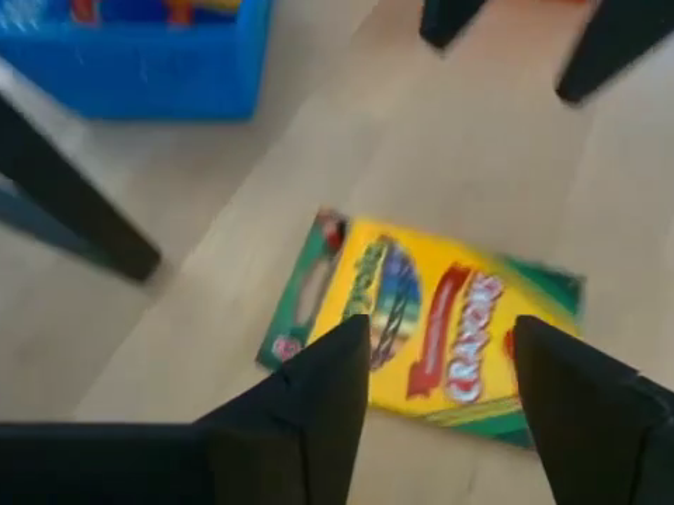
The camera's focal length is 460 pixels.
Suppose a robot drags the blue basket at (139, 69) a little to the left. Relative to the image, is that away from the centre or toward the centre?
Away from the centre

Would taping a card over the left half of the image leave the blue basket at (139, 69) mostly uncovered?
No

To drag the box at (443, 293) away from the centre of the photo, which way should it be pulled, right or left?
Right

